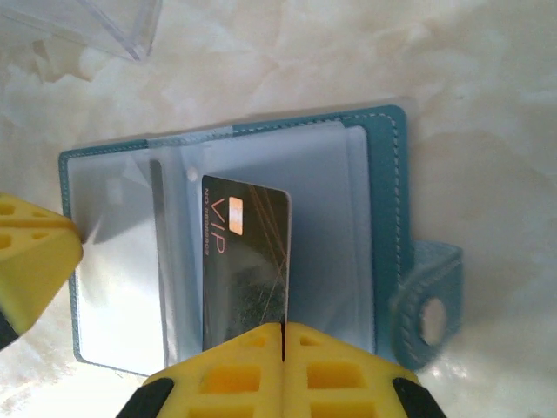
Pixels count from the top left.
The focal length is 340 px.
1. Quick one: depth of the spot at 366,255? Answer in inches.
Its depth is about 4.5 inches.
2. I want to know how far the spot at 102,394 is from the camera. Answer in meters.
That's 0.177 meters.
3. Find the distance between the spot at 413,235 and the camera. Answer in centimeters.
Maybe 10.8 centimeters.
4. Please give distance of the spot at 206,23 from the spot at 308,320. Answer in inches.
Around 4.6 inches, point to point.
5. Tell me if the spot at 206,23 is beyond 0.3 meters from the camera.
nope
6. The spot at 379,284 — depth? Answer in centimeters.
It's roughly 11.2 centimeters from the lens.
